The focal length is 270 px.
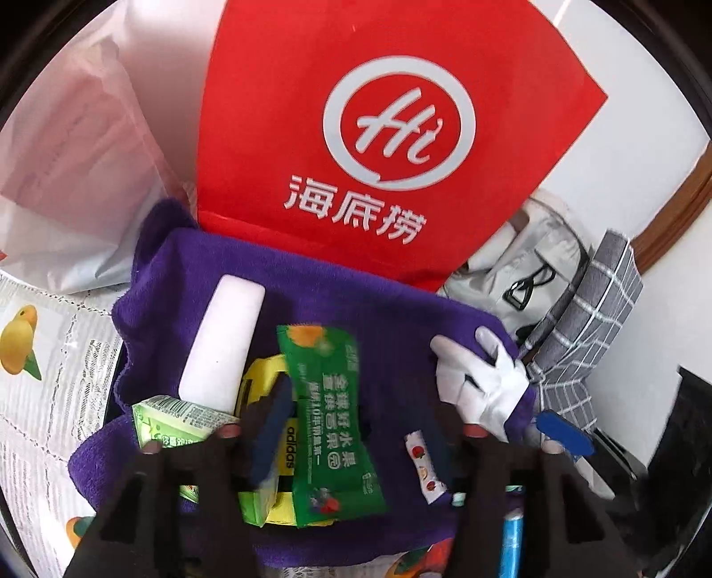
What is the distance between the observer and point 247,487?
0.064m

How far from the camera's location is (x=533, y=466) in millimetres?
61

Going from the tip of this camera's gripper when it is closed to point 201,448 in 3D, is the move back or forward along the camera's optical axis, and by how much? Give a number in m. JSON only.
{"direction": "back", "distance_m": 0.062}

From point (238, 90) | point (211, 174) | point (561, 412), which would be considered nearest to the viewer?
point (238, 90)

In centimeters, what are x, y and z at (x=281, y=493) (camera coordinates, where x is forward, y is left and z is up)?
(12.5, 3.9, -10.4)

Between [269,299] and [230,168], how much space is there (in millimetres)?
103

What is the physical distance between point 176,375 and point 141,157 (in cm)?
14.8

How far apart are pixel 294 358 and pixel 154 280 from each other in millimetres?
110

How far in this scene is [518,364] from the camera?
0.243 meters

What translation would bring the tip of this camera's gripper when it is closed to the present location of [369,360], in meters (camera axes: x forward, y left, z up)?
(0.091, -0.015, -0.007)

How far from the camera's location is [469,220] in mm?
181

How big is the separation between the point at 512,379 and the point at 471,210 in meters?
0.162

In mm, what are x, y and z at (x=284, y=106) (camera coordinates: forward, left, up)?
(111, 35, 106)

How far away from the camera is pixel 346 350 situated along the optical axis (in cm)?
17.6

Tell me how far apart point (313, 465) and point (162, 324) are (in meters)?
0.132

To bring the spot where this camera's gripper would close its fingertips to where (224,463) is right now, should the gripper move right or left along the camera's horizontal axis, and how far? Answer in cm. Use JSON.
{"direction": "left", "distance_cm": 3.6}

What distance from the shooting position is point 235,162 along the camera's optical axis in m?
0.140

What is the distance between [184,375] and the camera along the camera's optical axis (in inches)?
4.40

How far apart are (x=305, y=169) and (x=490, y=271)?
0.690 feet

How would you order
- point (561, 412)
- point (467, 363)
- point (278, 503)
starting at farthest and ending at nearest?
point (561, 412)
point (467, 363)
point (278, 503)

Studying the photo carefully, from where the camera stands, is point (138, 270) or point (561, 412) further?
point (561, 412)

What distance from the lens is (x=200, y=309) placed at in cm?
18.0

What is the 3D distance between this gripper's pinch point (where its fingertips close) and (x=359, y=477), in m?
0.065

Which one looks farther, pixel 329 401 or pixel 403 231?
pixel 403 231

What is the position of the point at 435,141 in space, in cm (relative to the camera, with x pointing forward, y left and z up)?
(12.9, -4.7, 9.5)

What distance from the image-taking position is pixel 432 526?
0.483ft

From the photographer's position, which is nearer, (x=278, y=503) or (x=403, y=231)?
(x=278, y=503)
